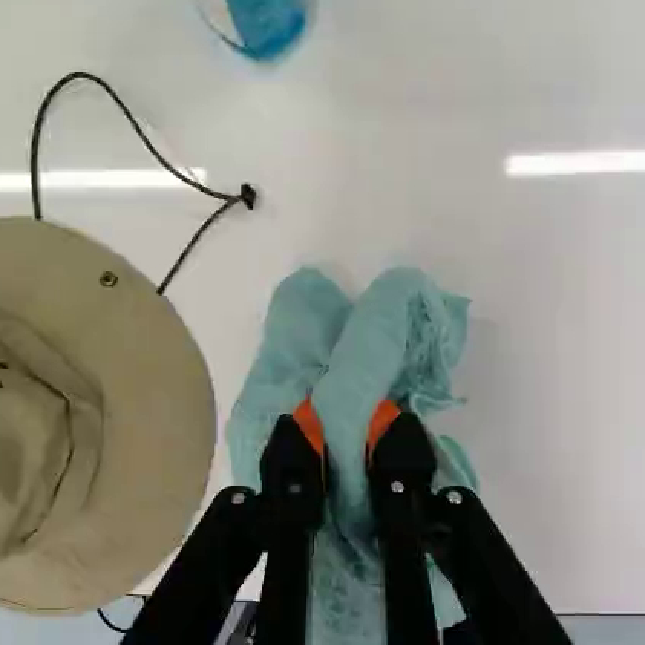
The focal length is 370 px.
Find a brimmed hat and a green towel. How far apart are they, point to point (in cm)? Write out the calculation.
Brimmed hat: pixel (155, 402), depth ≈ 27.3 cm
Green towel: pixel (369, 334), depth ≈ 14.8 cm
Offset in the image plane ≈ 15.8 cm
Depth offset = 27.3 − 14.8 = 12.5 cm
Total distance = √(offset in the image plane² + depth offset²) = √(15.8² + 12.5²) = 20.1 cm
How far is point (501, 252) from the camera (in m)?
0.262
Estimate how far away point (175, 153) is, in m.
0.276
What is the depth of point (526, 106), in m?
0.257
